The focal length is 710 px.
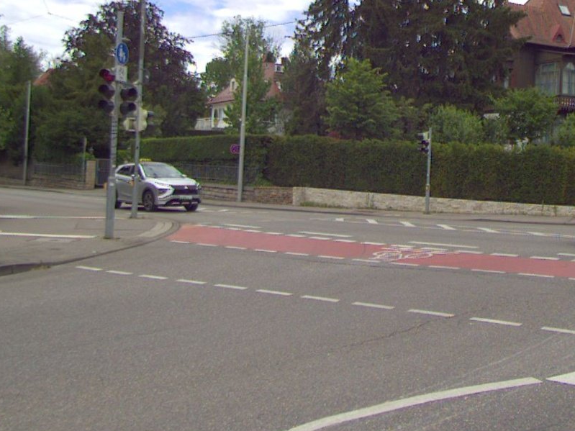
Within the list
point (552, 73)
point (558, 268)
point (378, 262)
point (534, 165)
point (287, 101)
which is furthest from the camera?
point (287, 101)

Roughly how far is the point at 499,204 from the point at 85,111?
36.1m

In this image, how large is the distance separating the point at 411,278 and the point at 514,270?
1497 millimetres

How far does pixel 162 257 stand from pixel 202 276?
1.93m

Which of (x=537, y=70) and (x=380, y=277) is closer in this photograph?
(x=380, y=277)

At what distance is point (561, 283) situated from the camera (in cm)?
822

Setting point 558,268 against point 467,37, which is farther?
point 467,37

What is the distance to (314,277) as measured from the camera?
8827 mm

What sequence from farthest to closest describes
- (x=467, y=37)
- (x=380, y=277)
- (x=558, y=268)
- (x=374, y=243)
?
(x=467, y=37) → (x=374, y=243) → (x=558, y=268) → (x=380, y=277)

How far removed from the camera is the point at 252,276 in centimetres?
899

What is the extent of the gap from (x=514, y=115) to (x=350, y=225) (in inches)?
980

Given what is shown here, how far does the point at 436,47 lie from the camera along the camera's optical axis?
135 feet

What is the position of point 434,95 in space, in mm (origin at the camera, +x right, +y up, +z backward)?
(8803, 6884, -41515)

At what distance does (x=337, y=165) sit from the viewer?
32841mm

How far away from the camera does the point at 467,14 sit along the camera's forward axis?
1616 inches

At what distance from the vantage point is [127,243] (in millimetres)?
12306

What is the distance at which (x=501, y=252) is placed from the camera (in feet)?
36.4

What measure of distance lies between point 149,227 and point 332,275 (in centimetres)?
661

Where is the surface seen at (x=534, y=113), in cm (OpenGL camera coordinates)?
(1293, 510, -3588)

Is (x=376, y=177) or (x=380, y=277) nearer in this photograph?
(x=380, y=277)

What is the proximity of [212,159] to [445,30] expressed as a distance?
1530 centimetres

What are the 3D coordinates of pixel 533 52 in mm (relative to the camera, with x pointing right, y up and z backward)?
(19102, 12107, -52899)

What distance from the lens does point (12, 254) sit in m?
10.4
